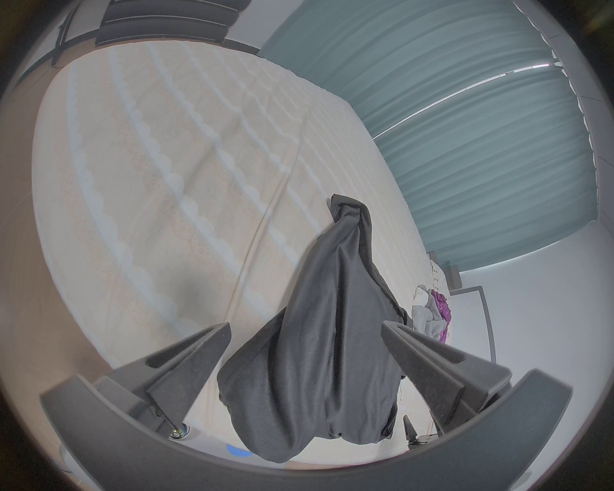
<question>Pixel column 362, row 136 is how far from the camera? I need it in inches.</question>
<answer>Pixel column 362, row 136 sits about 31.2 inches away.</answer>
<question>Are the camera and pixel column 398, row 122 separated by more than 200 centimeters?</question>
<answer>no</answer>
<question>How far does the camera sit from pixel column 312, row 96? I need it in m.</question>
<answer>Approximately 0.477 meters.</answer>
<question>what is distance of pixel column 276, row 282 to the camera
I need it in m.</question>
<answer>Somewhere near 0.189 meters.</answer>
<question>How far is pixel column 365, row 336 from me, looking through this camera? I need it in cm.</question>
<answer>Estimated at 28.1 centimeters.</answer>
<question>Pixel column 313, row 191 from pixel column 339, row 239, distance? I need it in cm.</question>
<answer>About 9.7 centimeters apart.</answer>
